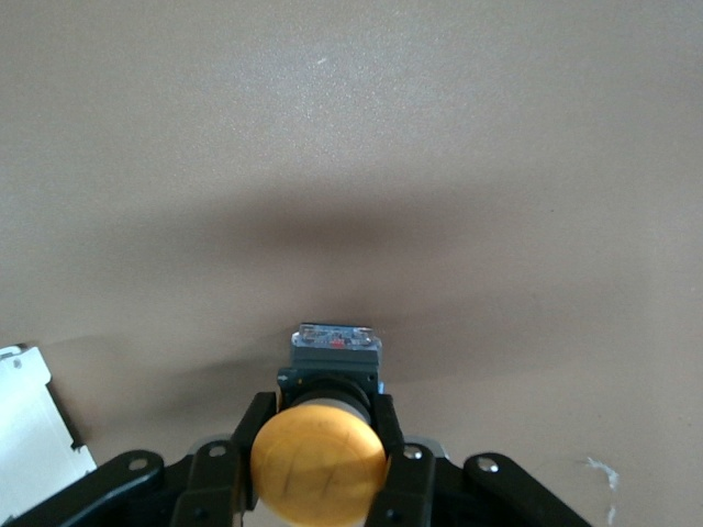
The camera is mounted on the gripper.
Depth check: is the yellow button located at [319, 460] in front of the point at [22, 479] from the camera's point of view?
Yes

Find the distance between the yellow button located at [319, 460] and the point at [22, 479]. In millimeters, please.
In the real scene, the yellow button located at [319, 460] and the point at [22, 479] are separated by 130 millimeters, point to point.

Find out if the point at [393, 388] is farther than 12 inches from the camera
No

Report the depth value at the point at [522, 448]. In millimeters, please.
From where the picture was taken, the point at [522, 448] is about 205 millimeters away.

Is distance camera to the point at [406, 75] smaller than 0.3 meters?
Yes

